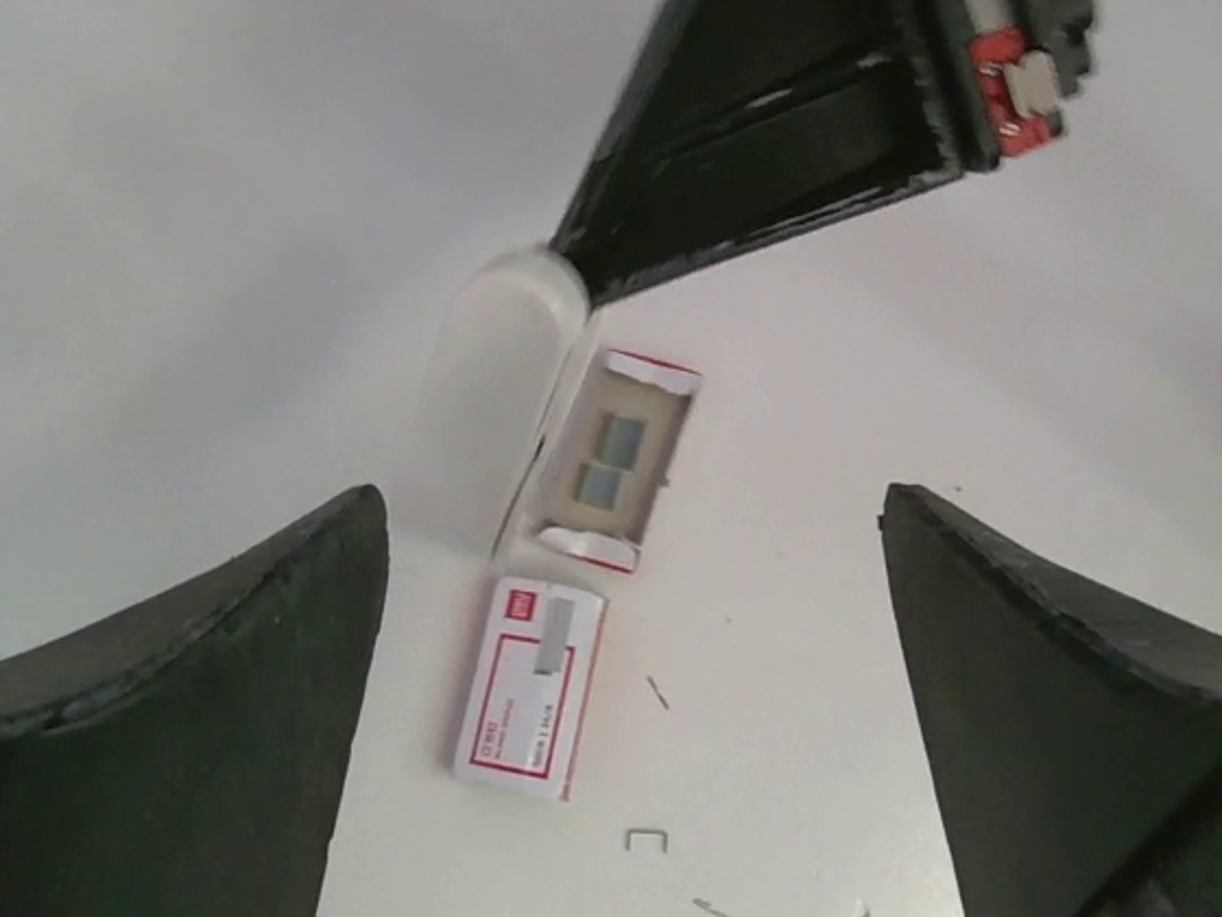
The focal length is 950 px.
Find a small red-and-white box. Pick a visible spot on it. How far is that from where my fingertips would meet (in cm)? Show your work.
Where the fingertips would meet: pixel (635, 510), depth ≈ 14.9 cm
Small red-and-white box: pixel (522, 725), depth ≈ 30.5 cm
Ahead = object depth − fingertip depth = 30.5 − 14.9 = 15.6 cm
Right of the fingertips ≈ -3.9 cm
Down from the fingertips ≈ 8.8 cm
Straight-line distance = √(ahead² + right² + down²) = √(15.6² + (-3.9)² + 8.8²) = 18.3 cm
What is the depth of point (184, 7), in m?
0.42
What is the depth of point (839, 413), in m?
0.37
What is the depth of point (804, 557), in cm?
34.9
